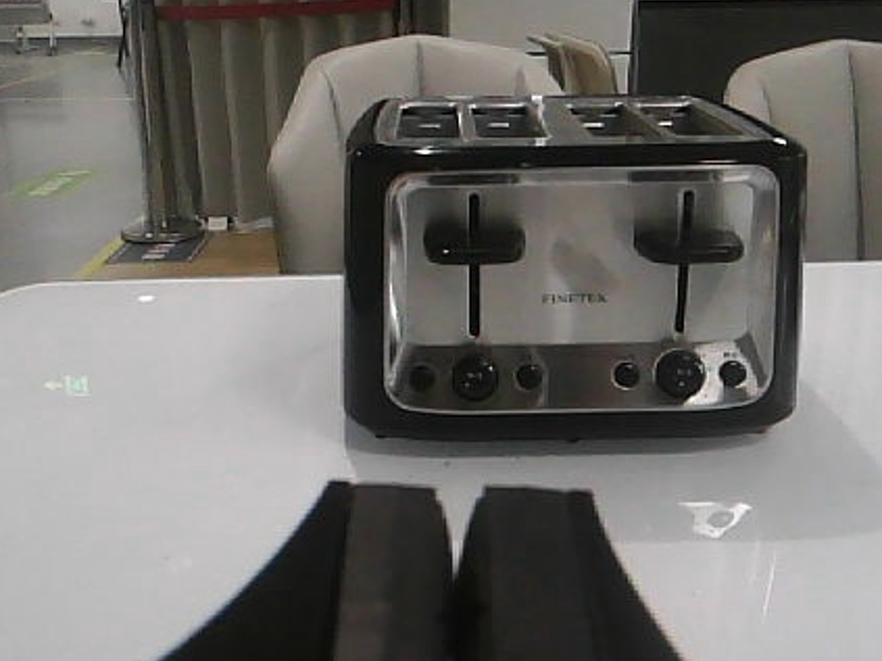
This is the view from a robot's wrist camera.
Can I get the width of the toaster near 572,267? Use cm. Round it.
I'd estimate 25cm.
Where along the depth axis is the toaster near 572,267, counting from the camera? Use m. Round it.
I'd say 0.56m.
